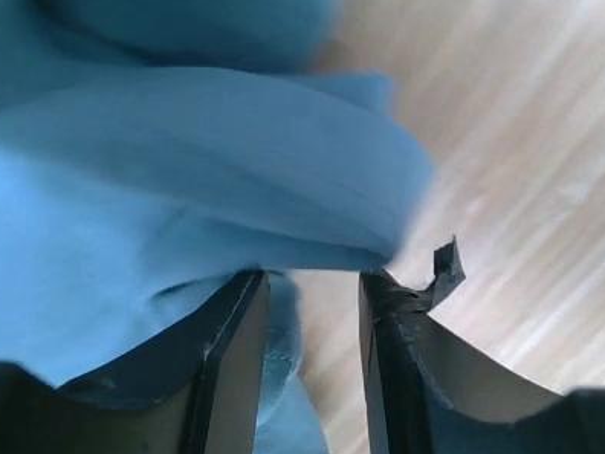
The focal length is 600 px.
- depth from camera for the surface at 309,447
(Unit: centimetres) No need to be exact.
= 21
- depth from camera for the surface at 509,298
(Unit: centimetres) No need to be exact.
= 18
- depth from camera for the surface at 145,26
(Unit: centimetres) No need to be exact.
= 14
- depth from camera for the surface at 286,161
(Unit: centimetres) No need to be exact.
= 14
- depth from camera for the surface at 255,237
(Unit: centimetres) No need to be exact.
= 15
